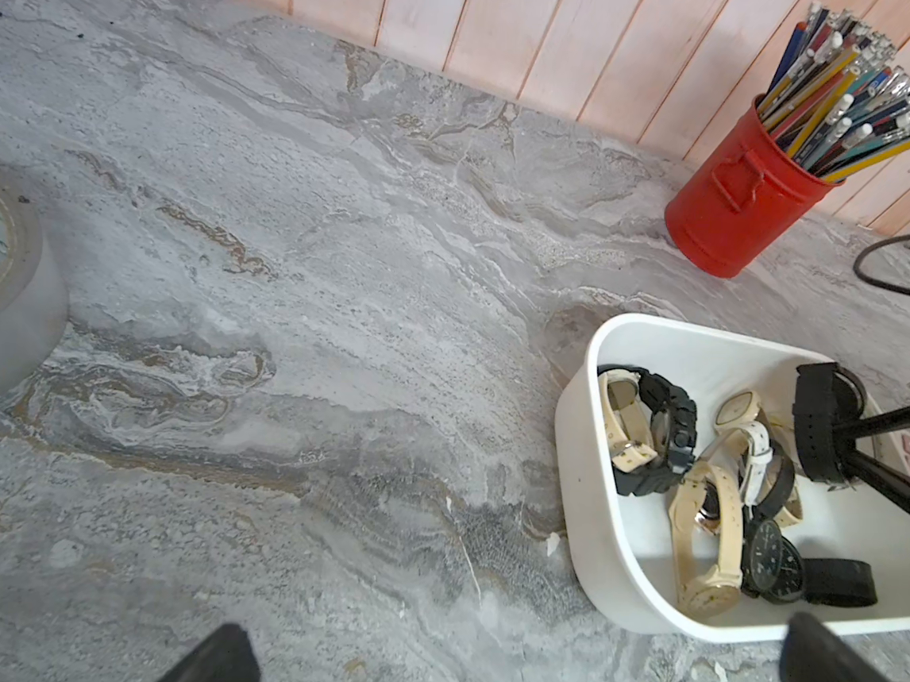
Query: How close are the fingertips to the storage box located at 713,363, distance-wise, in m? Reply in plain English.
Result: The storage box located at 713,363 lies roughly 0.290 m from the fingertips.
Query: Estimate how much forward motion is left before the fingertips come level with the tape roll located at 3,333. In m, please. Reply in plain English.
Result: The fingertips would come level with the tape roll located at 3,333 after a forward move of 0.121 m.
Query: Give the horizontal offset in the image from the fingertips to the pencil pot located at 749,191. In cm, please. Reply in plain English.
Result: Relative to the jaws, the side-to-side position of the pencil pot located at 749,191 is 18.0 cm right.
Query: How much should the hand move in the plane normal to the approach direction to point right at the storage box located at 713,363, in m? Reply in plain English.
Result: To line the gripper up with the storage box located at 713,363 in its own frame, it should move 0.129 m right and 0.084 m down.
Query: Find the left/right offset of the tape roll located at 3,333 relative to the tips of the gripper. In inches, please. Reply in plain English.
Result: To line the gripper up with the tape roll located at 3,333, it needs to move 7.7 in left.
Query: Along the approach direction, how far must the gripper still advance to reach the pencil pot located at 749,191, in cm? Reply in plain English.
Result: To be level with the pencil pot located at 749,191, the gripper must still advance 35.4 cm.
